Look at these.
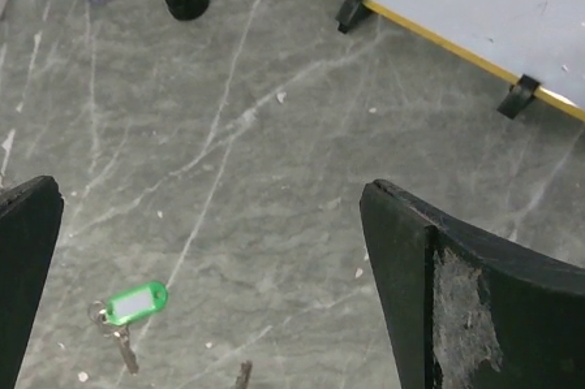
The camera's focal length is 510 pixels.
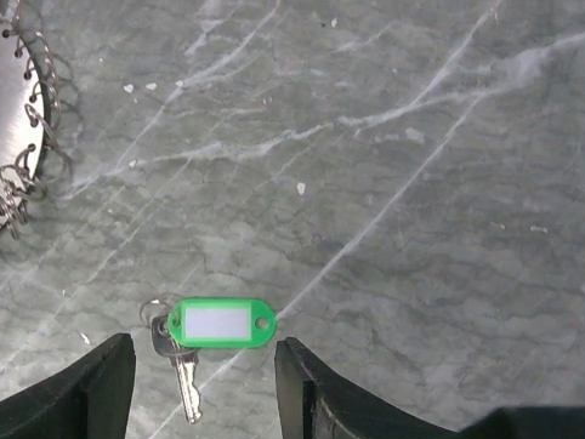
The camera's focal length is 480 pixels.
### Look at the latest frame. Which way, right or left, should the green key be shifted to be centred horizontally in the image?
right

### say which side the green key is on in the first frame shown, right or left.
left

